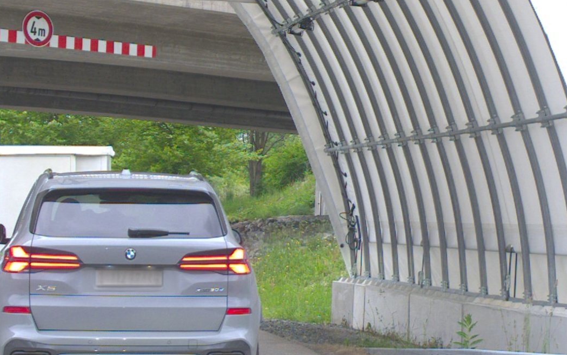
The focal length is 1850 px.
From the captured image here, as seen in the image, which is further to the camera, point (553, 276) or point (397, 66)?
point (397, 66)

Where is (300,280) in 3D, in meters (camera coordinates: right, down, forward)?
(0.31, 1.82, 33.03)

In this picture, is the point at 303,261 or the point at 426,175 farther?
the point at 303,261

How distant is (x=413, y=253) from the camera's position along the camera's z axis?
23.7m

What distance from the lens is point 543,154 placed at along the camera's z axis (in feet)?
59.9

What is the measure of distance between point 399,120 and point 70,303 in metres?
10.8

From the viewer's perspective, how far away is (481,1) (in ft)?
60.1

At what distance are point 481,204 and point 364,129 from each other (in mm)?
4290

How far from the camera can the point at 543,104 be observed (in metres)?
17.9

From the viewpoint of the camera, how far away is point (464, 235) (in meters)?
21.5

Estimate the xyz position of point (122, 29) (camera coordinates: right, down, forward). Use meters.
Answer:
(-3.42, -3.12, 39.36)

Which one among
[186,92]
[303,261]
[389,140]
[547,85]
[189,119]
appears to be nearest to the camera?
[547,85]

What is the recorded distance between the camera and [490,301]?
785 inches

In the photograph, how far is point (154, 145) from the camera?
6662 cm

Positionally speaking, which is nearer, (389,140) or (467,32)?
(467,32)

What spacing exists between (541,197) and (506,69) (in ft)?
4.36

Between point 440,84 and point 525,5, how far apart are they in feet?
11.6

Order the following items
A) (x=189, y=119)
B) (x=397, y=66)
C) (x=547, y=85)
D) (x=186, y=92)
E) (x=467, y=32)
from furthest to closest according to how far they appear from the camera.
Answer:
(x=189, y=119)
(x=186, y=92)
(x=397, y=66)
(x=467, y=32)
(x=547, y=85)

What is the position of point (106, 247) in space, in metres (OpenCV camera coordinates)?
(-1.20, 0.47, 12.56)

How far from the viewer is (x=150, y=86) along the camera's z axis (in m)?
46.0

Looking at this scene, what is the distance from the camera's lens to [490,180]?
2009 centimetres

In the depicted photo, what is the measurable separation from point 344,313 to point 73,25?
13.6 m

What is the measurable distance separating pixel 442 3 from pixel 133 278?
300 inches
